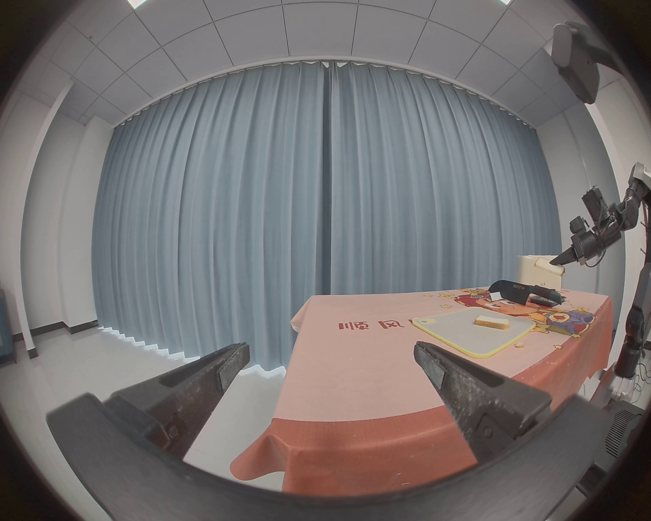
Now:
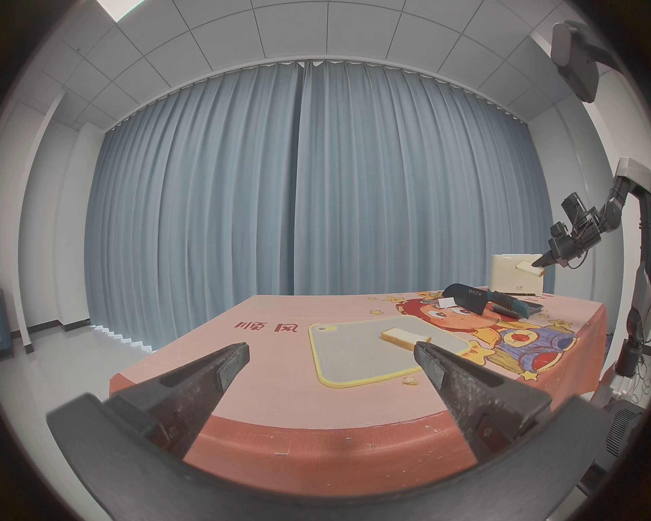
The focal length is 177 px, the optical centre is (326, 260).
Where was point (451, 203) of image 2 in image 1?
[472, 206]
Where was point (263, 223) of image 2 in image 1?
[297, 223]
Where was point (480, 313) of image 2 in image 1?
[524, 304]
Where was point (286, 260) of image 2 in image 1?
[321, 260]
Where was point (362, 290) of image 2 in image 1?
[395, 289]
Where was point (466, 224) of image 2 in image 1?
[485, 226]
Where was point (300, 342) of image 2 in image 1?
[419, 334]
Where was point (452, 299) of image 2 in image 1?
[498, 293]
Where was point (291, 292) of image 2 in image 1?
[326, 292]
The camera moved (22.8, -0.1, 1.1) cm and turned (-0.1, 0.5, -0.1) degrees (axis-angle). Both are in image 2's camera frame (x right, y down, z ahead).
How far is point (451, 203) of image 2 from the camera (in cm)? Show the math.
Same point in image 1: (472, 206)
Lens distortion: too large to triangulate
Depth ~ 122.2 cm
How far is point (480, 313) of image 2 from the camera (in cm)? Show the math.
Same point in image 1: (524, 304)
Lens distortion: too large to triangulate
Depth ~ 35.9 cm
